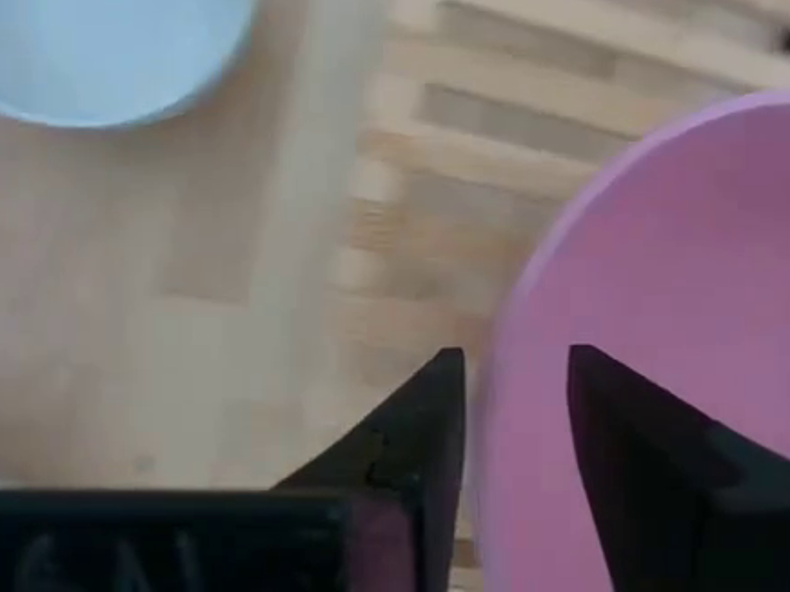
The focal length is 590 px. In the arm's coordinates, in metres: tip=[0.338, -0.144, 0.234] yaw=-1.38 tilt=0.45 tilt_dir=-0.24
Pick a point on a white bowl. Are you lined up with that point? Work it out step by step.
White bowl: pixel (80, 31)
Going straight down, the gripper lands at: (394, 320)
Offset right in the image ≈ -0.159 m
Offset up in the image ≈ 0.146 m
Image right, in the arm's axes = (cos(yaw), sin(yaw)) = (cos(-1.38), sin(-1.38)) = (0.190, -0.982)
Image up, in the arm's axes = (-sin(yaw), cos(yaw)) = (0.982, 0.190)
Move = offset right × image right + offset up × image up = -0.159 × (0.190, -0.982) + 0.146 × (0.982, 0.190) = (0.113, 0.184) m
Goal = tip + move = (0.338, -0.144) + (0.113, 0.184) = (0.451, 0.040) m
Distance to move = √(0.113² + 0.184²) = 0.216 m
Lined up (within 0.02 m)? 0.216 ≥ 0.02, so no
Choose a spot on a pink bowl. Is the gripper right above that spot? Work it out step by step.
Pink bowl: pixel (787, 258)
Going straight down, the gripper lands at: (394, 320)
Offset right in the image ≈ 0.083 m
Offset up in the image ≈ 0.024 m
Image right, in the arm's axes = (cos(yaw), sin(yaw)) = (cos(-1.38), sin(-1.38)) = (0.190, -0.982)
Image up, in the arm's axes = (-sin(yaw), cos(yaw)) = (0.982, 0.190)
Move = offset right × image right + offset up × image up = 0.083 × (0.190, -0.982) + 0.024 × (0.982, 0.190) = (0.039, -0.077) m
Goal = tip + move = (0.338, -0.144) + (0.039, -0.077) = (0.377, -0.221) m
Distance to move = √(0.039² + (-0.077)²) = 0.086 m
Lined up (within 0.02 m)? 0.086 ≥ 0.02, so no
